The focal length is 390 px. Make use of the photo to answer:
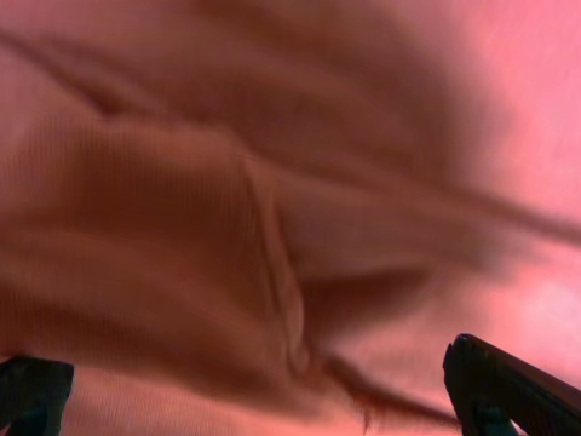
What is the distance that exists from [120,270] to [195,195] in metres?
0.027

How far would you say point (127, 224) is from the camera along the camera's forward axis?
96 millimetres

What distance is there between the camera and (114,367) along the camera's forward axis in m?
0.099

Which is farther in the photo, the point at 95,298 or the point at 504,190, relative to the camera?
the point at 504,190

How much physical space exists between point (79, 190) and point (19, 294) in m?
0.030

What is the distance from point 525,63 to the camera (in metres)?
0.118

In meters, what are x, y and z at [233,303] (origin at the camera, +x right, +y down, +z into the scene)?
(-0.016, 0.023, 0.104)

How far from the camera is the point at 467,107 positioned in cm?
11.5

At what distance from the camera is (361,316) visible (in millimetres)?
115

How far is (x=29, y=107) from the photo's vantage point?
0.087 m

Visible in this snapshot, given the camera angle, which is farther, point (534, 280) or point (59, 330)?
point (534, 280)

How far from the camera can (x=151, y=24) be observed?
92 millimetres

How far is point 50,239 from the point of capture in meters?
0.092

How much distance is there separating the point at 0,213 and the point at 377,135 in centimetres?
9.7

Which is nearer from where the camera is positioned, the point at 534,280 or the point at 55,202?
the point at 55,202

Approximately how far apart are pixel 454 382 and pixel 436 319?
1.07 inches

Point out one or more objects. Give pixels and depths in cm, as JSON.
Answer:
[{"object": "shirt", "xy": [231, 207], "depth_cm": 10.1}]

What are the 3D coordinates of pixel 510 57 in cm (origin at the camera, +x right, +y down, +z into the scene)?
(6.2, -4.6, 11.7)
